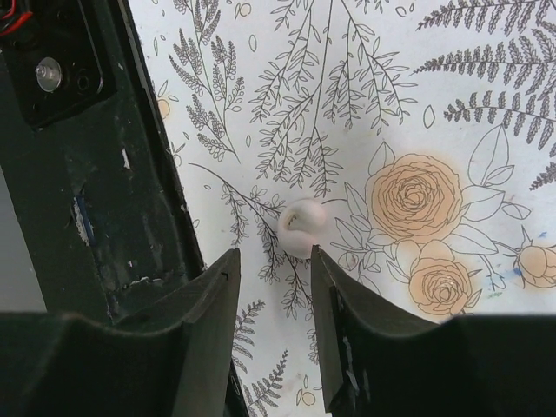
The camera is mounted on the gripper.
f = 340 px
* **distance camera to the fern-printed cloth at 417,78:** 14.5 centimetres.
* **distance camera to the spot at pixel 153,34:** 18.2 centimetres.
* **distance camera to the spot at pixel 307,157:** 16.4 centimetres.
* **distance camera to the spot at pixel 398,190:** 15.3 centimetres.
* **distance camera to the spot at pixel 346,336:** 7.3 centimetres.
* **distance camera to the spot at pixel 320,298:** 11.7 centimetres.
